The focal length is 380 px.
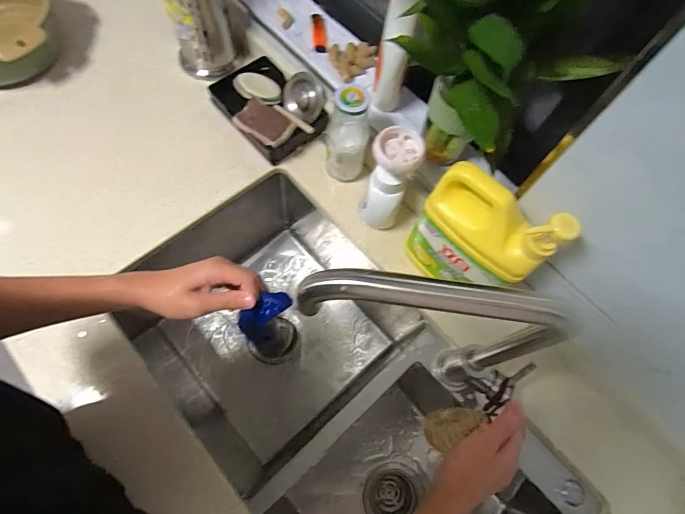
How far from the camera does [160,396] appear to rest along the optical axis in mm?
519

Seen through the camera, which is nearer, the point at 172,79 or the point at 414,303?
the point at 414,303

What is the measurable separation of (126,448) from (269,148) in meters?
0.473

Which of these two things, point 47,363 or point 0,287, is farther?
point 47,363

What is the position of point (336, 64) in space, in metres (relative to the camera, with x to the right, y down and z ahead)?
(-0.010, -0.329, 0.650)

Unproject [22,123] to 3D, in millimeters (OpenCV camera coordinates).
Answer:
(-576, -241, 686)

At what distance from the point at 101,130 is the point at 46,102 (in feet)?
0.373

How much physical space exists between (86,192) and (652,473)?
94.1 centimetres

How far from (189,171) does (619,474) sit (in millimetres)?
786

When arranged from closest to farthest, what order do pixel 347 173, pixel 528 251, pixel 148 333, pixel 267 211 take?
pixel 528 251, pixel 347 173, pixel 148 333, pixel 267 211

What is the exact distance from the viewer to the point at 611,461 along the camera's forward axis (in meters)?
0.515

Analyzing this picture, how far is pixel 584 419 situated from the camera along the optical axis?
52.9cm

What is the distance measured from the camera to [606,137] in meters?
0.359

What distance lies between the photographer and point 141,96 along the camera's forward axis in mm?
713

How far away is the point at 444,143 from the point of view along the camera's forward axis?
22.11 inches

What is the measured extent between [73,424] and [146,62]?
0.644 m

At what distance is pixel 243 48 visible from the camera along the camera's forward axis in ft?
2.429

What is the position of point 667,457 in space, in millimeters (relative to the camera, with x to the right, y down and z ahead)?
(422, 261, 495)

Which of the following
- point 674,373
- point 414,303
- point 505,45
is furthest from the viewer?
point 674,373

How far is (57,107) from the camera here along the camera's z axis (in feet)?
2.293

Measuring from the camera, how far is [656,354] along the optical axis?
480 mm

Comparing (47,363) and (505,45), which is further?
(47,363)
